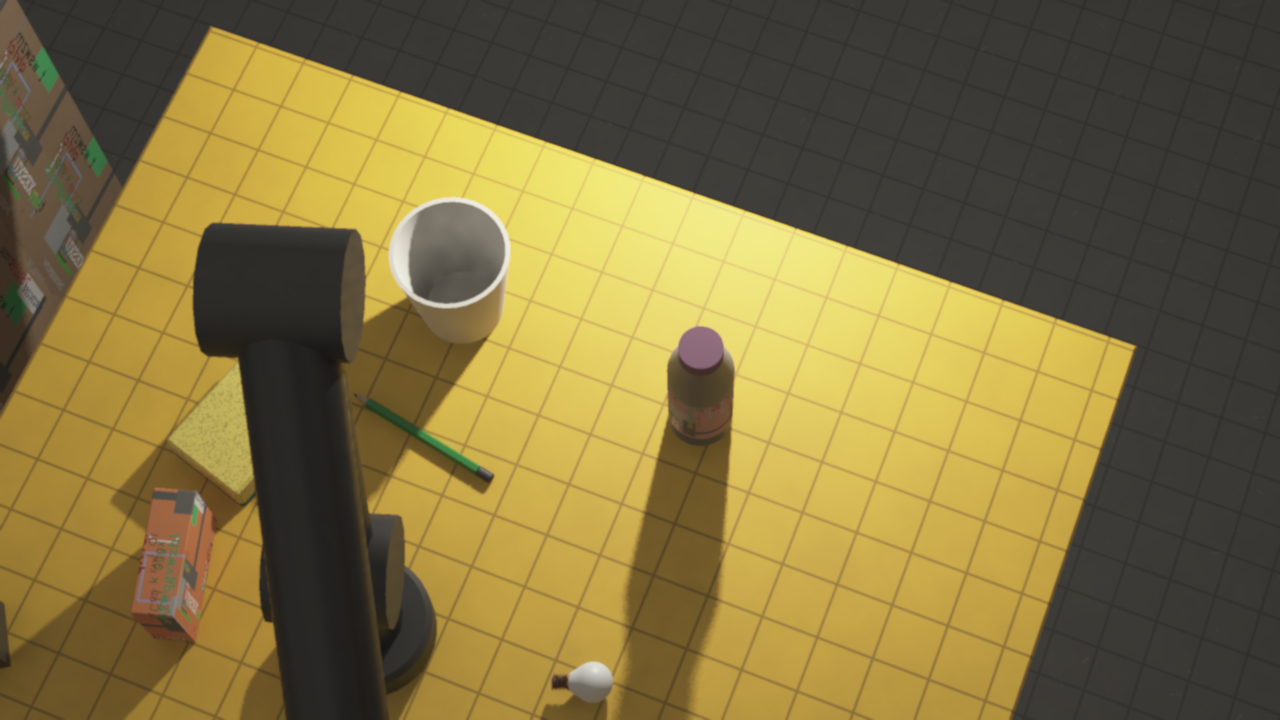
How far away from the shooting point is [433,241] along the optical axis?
1476mm

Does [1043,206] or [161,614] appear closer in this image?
[161,614]

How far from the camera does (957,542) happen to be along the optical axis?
4.718ft

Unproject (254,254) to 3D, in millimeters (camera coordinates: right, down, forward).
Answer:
(-197, -54, 1070)

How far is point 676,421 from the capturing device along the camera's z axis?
1444 millimetres

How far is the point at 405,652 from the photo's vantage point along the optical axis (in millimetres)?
1383

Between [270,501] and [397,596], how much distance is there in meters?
0.22

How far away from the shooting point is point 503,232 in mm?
1431

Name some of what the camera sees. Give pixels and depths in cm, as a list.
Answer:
- cup (453, 267): 151.3 cm
- box (174, 565): 137.6 cm

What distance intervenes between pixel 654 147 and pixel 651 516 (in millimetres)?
928

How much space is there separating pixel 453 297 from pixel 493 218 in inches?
3.87

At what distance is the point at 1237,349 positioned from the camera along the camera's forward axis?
2206mm

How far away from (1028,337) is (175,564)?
0.61 meters

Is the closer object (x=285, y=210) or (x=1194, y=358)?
(x=285, y=210)

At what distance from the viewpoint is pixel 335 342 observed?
3.521 feet

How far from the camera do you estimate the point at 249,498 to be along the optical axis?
1.46 metres

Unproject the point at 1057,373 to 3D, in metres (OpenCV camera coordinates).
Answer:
(0.295, 0.010, 1.482)

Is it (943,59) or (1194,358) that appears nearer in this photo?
(1194,358)
